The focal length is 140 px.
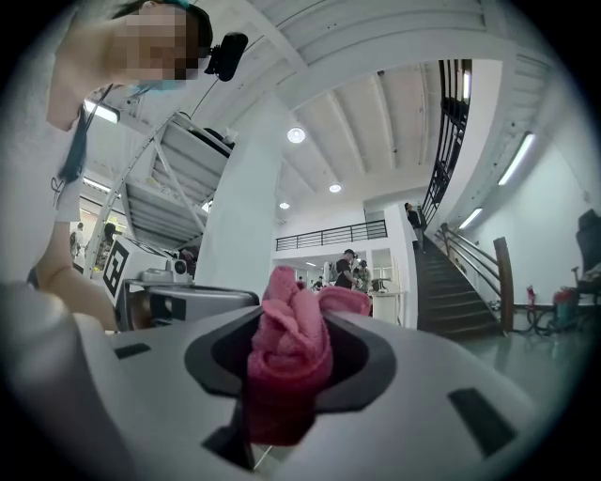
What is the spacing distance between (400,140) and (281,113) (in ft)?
18.225

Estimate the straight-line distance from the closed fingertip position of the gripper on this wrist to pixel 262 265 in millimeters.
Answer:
533

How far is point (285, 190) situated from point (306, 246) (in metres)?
3.068

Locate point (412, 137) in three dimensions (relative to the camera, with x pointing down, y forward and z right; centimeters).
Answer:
(-365.5, 361.2, 406.2)

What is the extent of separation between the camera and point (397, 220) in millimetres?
2111

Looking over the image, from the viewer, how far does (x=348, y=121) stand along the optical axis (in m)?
3.835

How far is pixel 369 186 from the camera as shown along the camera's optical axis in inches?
234.01

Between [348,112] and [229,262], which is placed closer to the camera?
[229,262]

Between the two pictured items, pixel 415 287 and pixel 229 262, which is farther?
pixel 415 287

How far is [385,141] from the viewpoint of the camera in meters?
4.247

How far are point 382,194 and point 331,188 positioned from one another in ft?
7.694

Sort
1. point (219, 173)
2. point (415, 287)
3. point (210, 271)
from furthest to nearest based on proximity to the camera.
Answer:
point (415, 287) → point (219, 173) → point (210, 271)

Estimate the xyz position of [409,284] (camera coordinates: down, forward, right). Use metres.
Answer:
(0.619, 1.615, 1.519)

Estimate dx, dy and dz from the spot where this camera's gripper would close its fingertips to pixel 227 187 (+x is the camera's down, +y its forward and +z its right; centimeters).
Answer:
(-28.8, 47.3, -31.8)

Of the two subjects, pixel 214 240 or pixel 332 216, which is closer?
pixel 214 240

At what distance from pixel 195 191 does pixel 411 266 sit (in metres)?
2.711

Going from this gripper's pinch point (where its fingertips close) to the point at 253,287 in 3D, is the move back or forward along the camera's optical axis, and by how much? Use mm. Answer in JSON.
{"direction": "forward", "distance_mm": 448}

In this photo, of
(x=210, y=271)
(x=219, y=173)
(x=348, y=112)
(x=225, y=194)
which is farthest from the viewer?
(x=348, y=112)

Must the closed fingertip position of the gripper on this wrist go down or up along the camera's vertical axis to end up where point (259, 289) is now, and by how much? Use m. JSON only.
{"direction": "down", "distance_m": 0.165}

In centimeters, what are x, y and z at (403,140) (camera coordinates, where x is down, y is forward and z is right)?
(-364.1, 388.4, 381.6)

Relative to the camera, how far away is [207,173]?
2.966ft

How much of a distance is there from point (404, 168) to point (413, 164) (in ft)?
1.522

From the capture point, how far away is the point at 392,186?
5.416 metres

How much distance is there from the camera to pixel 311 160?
204.45 inches

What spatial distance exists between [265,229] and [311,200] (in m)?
7.366

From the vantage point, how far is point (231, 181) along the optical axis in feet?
1.881

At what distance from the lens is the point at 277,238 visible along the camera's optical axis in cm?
871.6
